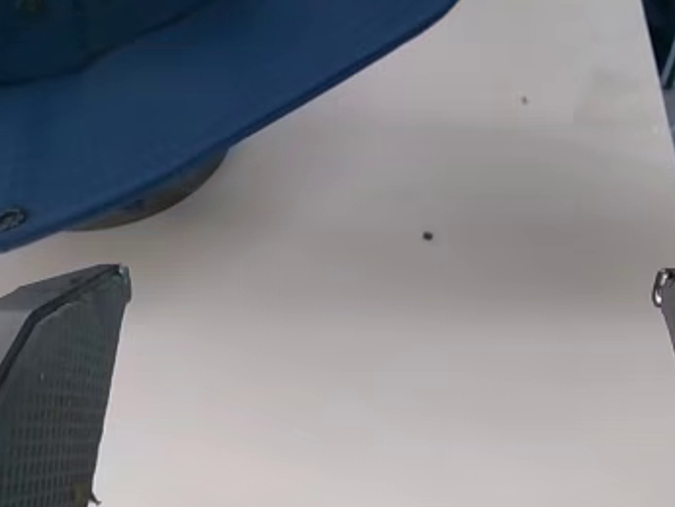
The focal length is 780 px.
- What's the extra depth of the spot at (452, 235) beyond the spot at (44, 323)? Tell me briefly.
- With the spot at (44, 323) set to zero depth, the spot at (452, 235) sits at 306 mm.
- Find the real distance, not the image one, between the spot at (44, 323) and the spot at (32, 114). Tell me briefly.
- The straight-line distance between the spot at (44, 323) and the spot at (32, 114) is 230 mm.
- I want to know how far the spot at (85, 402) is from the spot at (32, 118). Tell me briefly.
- Taking depth into account, the spot at (85, 402) and the spot at (32, 118) are 221 mm apart.
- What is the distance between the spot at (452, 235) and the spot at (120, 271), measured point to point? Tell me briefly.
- The real-world distance between the spot at (452, 235) and the spot at (120, 271) is approximately 295 mm.
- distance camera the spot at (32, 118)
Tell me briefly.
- The spot at (32, 118) lies at roughly 279 mm from the camera.
